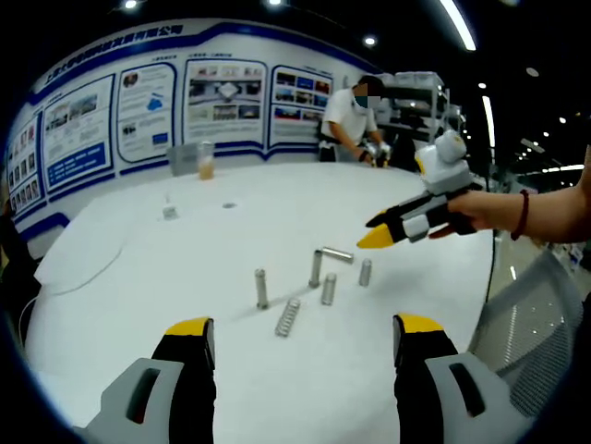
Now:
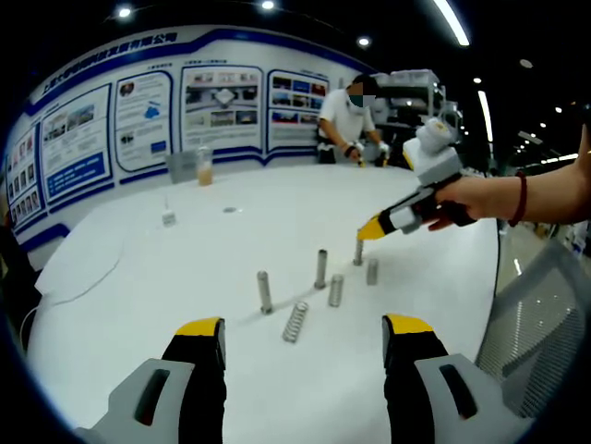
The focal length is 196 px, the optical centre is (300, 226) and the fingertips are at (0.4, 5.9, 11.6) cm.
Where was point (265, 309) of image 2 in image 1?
[261, 305]
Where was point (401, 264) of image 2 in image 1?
[395, 266]
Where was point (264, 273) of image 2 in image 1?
[262, 271]
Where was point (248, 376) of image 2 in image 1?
[241, 370]
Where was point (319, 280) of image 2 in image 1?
[313, 279]
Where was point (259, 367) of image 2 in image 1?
[253, 360]
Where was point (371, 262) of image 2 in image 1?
[365, 263]
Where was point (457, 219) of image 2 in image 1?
[459, 229]
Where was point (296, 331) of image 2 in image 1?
[288, 327]
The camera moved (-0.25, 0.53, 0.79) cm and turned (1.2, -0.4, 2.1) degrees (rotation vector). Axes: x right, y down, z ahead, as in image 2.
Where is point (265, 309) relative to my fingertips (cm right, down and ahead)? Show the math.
In image 1: (261, 305)
Lens distortion: small
Corrected for the turn = (261, 305) rotated by (-1.2, 0.4, -2.1) degrees = (265, 311)
Parallax in y = 311 - 309 = 2 px, too small to triangulate
Estimated depth ≈ 21.4 cm
Right of the camera ≈ -4.1 cm
Down from the camera ≈ 9.7 cm
From the fingertips = (right, down, depth) - fingertips = (-4.1, 9.7, 21.4) - (0.4, 5.9, 11.6) = (-4.5, 3.8, 9.8) cm
If I closed now, would that point be between the fingertips? no
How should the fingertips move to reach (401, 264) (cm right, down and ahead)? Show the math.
In image 1: (395, 266)
Lens distortion: too large to triangulate
Estimated depth ≈ 30.8 cm
Right of the camera ≈ 17.7 cm
Down from the camera ≈ 6.5 cm
From the fingertips = (right, down, depth) - fingertips = (17.7, 6.5, 30.8) - (0.4, 5.9, 11.6) = (17.3, 0.6, 19.2) cm
If I closed now, would that point be between the fingertips? no
